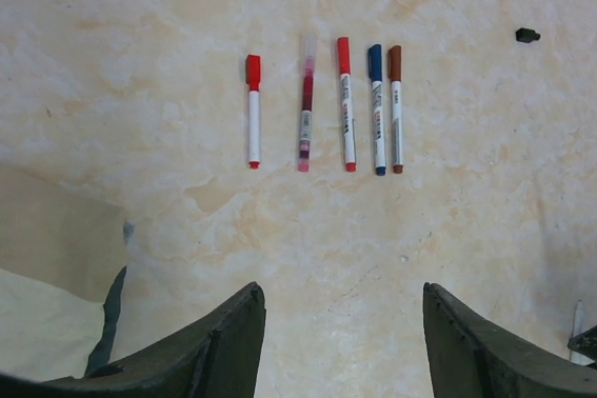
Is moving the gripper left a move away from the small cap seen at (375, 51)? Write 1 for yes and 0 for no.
1
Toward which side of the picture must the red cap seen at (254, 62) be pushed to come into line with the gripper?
Right.
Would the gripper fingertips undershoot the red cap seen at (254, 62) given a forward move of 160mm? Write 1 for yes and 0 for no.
1
